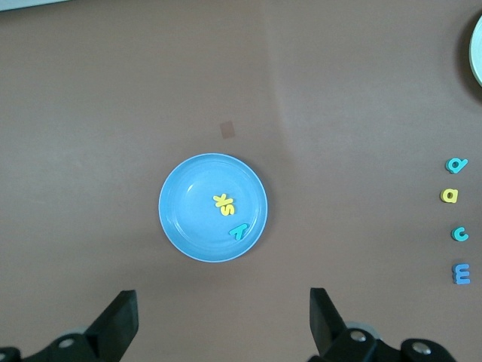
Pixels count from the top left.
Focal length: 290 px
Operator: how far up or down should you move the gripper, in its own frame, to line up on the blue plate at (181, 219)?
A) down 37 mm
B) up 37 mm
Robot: A)
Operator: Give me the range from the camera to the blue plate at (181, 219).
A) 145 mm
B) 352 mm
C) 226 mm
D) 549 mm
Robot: D)
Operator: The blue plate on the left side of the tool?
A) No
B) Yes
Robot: B)
